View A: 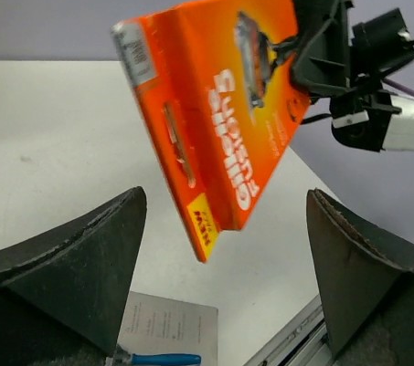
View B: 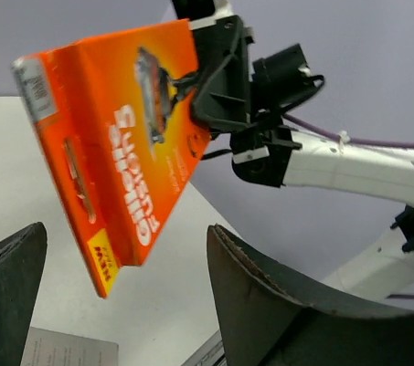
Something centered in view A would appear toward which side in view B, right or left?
Left.
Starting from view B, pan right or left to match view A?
Left.
